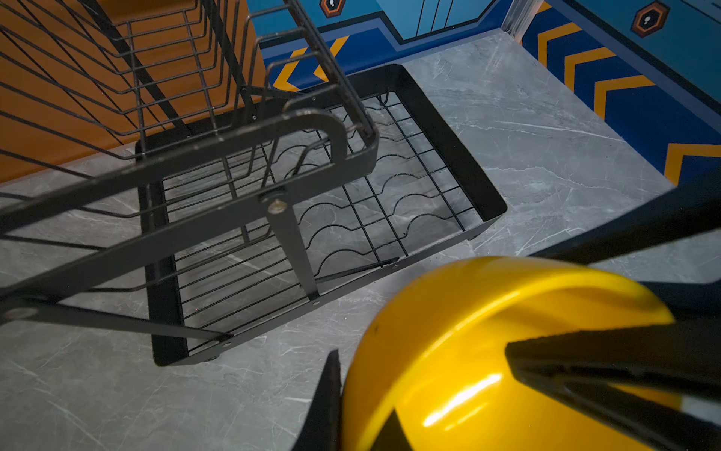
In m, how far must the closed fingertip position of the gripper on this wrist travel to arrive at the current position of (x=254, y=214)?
0.068

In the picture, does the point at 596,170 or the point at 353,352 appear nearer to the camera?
the point at 353,352

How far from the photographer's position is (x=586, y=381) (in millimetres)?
72

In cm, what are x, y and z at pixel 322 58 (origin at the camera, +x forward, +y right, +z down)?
(13.9, -1.6, -8.3)

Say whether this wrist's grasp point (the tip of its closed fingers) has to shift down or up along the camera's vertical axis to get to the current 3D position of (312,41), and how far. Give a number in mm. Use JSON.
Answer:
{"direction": "up", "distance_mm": 146}

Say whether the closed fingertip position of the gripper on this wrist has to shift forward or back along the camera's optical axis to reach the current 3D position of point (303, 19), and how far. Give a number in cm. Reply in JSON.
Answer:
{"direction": "forward", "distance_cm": 5.7}

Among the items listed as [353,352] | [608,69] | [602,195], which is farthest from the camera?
[608,69]

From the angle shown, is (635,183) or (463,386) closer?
(463,386)

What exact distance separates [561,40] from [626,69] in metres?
0.140

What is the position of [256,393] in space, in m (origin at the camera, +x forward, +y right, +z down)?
(0.286, -0.107, 0.183)

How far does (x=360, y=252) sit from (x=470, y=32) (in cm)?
57.6

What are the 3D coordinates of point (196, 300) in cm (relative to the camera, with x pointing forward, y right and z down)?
(32.3, -19.7, 9.5)

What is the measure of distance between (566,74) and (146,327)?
806mm

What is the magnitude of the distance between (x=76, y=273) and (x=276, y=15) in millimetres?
440

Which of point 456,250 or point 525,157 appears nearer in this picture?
point 456,250

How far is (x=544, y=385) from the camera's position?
0.268ft

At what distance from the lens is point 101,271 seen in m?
0.096

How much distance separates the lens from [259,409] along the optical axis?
0.280 meters

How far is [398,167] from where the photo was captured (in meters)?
0.411

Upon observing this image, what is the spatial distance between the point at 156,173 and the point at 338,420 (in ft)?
0.267

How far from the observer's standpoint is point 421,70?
51.5 centimetres

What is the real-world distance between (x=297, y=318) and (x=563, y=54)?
734mm

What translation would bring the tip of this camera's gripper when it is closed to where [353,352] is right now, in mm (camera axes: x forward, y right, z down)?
(210, 3, 98)

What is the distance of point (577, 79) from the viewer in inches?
21.34

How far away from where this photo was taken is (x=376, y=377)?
0.061 metres

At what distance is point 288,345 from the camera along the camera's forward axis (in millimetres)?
306

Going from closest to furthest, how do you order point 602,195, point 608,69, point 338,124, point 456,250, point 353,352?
point 338,124 → point 353,352 → point 456,250 → point 602,195 → point 608,69
